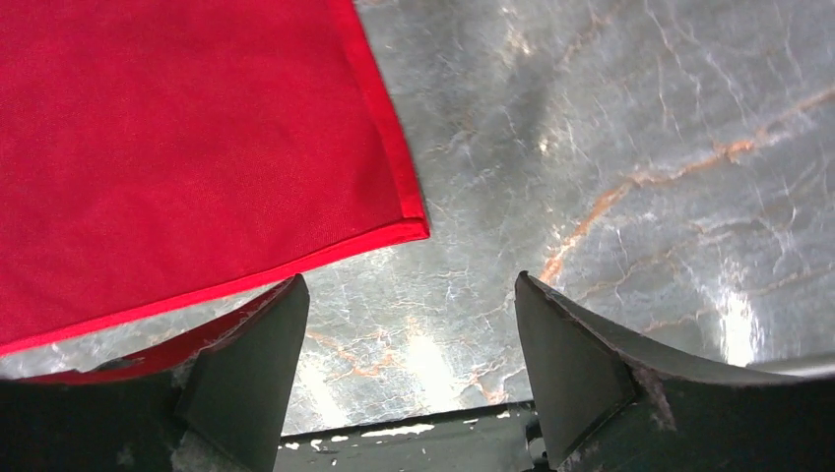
Find the left/right offset of the thin bright red cloth napkin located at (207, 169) relative to the tips of the gripper. In millimetres, please.
=> 91 millimeters to the left
What's the remaining forward stroke to the thin bright red cloth napkin? In millimetres, please.
=> 61 millimeters
